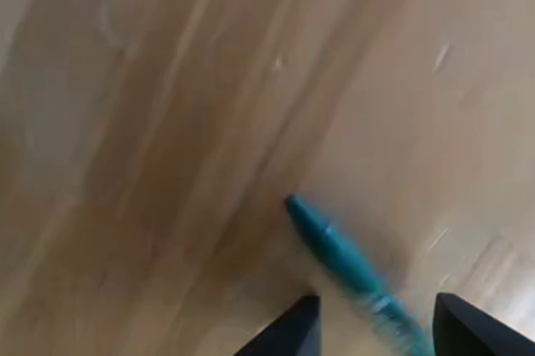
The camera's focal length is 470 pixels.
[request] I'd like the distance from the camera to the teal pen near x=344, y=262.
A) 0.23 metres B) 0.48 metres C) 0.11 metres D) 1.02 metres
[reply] C
